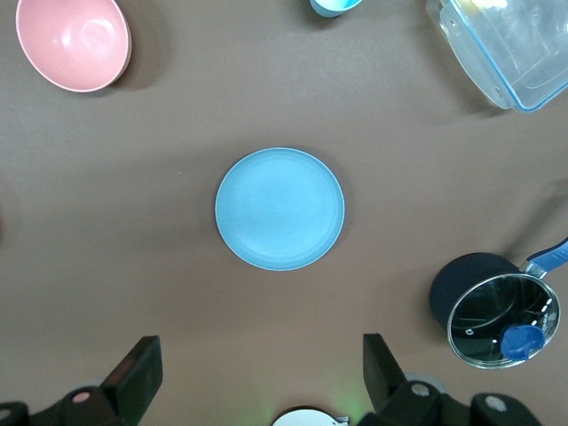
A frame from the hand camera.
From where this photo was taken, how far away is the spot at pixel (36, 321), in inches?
Roughly 24.4 inches from the viewpoint.
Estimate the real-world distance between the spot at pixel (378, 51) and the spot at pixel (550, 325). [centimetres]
Straight line: 50.4 centimetres.
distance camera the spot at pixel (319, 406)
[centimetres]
Its depth is about 68.1 centimetres.
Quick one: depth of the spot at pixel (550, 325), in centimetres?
Depth: 54.1 centimetres.
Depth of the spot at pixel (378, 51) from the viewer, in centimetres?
Looks like 48.8 centimetres.
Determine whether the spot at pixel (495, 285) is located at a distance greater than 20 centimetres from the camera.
Yes
